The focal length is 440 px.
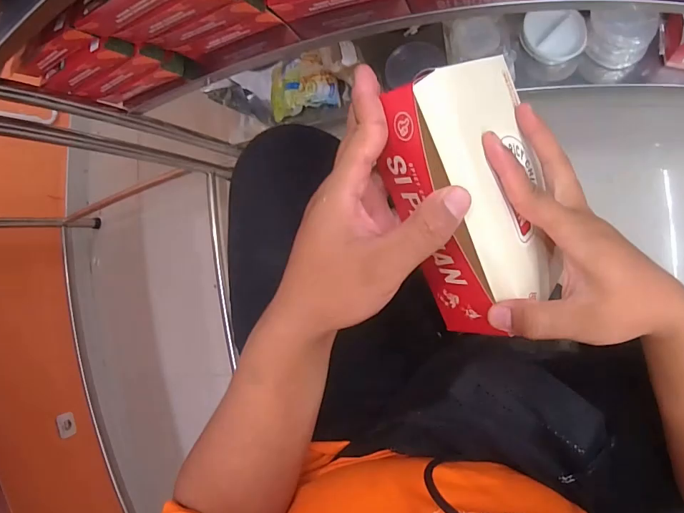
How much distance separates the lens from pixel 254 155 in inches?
20.94

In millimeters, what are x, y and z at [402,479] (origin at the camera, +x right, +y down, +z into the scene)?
(40, 164, 296)

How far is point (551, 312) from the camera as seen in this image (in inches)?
9.48

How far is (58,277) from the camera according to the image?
1296 millimetres

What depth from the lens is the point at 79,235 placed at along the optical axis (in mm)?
1450

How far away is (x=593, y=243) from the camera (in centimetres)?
23.7

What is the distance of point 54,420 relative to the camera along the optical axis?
4.224 feet

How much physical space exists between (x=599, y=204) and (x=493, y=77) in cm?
85.7

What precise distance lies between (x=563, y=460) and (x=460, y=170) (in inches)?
9.47

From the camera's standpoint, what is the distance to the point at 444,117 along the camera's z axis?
0.758ft

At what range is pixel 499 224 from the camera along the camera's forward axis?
0.256 m

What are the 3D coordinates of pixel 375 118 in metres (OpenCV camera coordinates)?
(0.016, -0.079, 0.245)

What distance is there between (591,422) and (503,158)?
0.234 m

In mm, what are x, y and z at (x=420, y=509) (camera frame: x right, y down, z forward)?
(48, 175, 267)

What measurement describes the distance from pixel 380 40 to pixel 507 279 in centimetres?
80.9

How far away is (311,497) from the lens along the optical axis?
0.323 m
